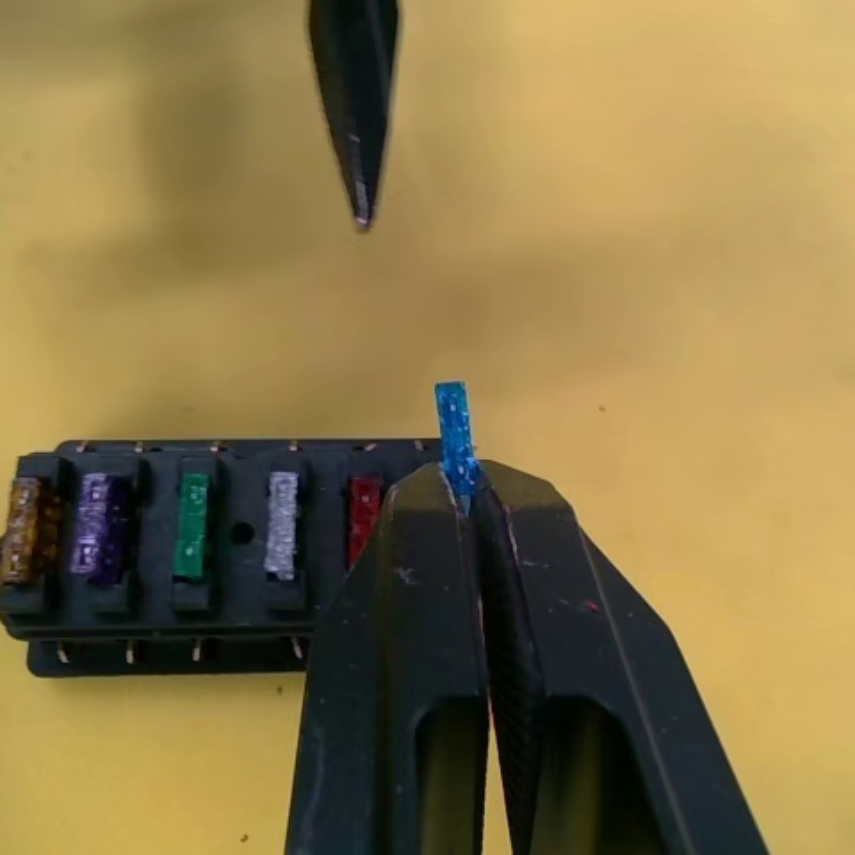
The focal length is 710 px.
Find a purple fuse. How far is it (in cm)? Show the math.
Pixel: (104, 503)
Opposite edges: (95, 583), (106, 475)
Apparent size = √((106 - 95)² + (583 - 475)²) = 109 px
Actual size ≈ 1.9 cm
Depth = focal length · actual size / apparent size = 710 · 1.9 / 109 = 12.4 cm
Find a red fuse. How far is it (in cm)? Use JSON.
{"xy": [366, 488], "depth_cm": 13.1}
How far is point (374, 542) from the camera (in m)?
0.075
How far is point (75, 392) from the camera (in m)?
0.168
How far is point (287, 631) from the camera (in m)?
0.130
